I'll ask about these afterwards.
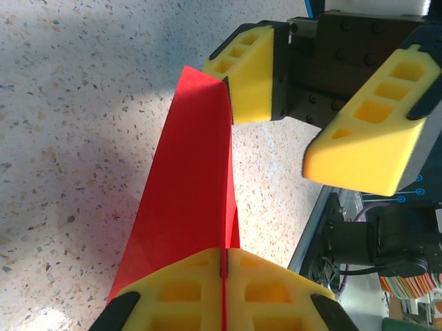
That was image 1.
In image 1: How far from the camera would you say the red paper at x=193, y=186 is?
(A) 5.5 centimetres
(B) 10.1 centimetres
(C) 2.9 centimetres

(B) 10.1 centimetres

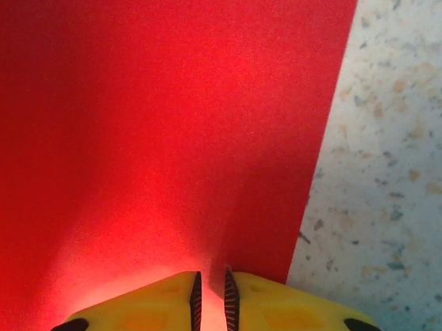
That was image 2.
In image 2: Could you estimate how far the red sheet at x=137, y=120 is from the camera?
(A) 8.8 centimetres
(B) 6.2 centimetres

(A) 8.8 centimetres

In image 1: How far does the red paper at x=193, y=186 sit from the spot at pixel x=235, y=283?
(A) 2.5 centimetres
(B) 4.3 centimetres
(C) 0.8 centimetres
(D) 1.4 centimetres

(B) 4.3 centimetres

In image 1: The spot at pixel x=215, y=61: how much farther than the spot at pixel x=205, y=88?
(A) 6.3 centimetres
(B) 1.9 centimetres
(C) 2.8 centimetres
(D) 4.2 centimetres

(D) 4.2 centimetres

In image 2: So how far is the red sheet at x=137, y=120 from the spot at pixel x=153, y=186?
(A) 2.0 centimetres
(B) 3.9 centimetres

(A) 2.0 centimetres

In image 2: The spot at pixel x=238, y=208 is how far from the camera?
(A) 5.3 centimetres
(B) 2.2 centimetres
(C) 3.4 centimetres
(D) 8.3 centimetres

(D) 8.3 centimetres

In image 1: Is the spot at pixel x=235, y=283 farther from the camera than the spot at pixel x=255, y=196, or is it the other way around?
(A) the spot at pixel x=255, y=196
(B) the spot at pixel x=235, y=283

(A) the spot at pixel x=255, y=196

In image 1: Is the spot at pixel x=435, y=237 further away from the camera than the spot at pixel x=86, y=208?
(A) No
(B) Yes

(B) Yes

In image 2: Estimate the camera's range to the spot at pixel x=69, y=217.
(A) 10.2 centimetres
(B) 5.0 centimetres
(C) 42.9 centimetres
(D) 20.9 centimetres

(A) 10.2 centimetres

